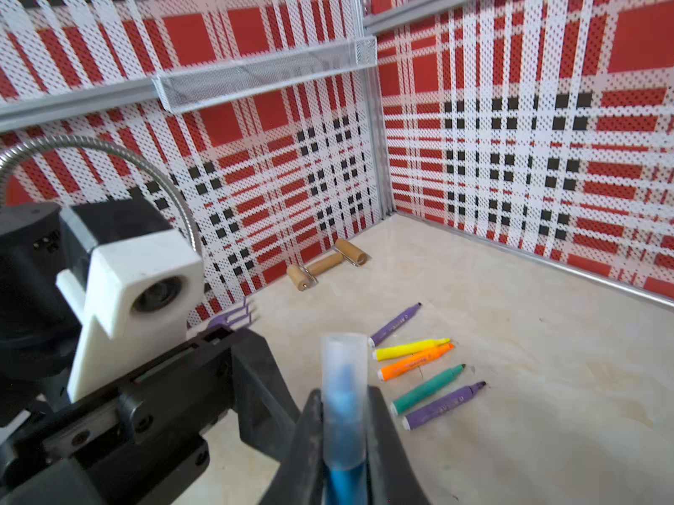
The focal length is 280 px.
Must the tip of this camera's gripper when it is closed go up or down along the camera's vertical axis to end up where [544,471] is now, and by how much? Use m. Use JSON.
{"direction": "down", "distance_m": 0.166}

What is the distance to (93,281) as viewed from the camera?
102 millimetres

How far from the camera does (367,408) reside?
0.084 metres

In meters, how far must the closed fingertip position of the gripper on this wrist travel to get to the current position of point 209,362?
0.097

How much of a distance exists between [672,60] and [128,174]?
83.8 centimetres

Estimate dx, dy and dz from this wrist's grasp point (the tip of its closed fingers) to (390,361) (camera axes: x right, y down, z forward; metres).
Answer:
(0.080, 0.109, 0.344)

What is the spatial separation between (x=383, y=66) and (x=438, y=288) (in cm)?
53.2

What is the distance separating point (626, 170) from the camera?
42.6cm

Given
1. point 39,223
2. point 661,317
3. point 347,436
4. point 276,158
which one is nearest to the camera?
point 347,436

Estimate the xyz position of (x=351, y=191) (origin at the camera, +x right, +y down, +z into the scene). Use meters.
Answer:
(0.044, -0.168, 0.831)

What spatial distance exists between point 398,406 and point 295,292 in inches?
12.95

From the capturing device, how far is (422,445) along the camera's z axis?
0.339 meters

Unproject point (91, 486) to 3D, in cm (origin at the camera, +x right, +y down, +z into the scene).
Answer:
(-8.8, 7.8, 10.6)

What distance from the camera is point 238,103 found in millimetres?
591

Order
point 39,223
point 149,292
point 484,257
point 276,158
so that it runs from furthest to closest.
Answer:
point 276,158
point 484,257
point 39,223
point 149,292

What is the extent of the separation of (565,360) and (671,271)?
0.256 metres

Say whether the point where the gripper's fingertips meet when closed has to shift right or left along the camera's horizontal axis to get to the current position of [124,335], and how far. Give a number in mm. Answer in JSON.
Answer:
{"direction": "left", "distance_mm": 84}

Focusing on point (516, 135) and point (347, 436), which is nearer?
point (347, 436)

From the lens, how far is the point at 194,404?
6.23 inches

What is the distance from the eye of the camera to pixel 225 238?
668 mm

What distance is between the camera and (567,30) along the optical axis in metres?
0.407

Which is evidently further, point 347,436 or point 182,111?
point 182,111

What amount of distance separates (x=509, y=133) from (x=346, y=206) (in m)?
0.438

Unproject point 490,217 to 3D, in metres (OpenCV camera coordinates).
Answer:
(0.365, -0.077, 0.660)

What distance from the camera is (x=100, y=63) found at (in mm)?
465

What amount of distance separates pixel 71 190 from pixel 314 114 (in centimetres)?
49.6

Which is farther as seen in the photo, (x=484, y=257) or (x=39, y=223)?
(x=484, y=257)
